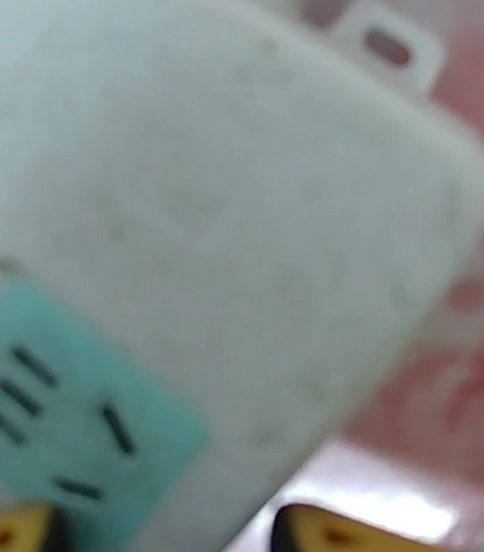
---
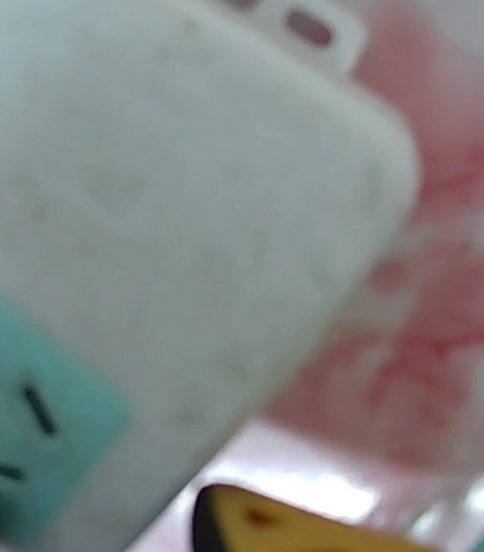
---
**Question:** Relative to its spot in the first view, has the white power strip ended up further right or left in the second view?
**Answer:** left

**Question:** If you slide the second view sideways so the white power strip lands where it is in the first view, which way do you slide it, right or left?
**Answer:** right

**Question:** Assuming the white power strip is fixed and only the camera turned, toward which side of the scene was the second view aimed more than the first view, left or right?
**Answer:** right

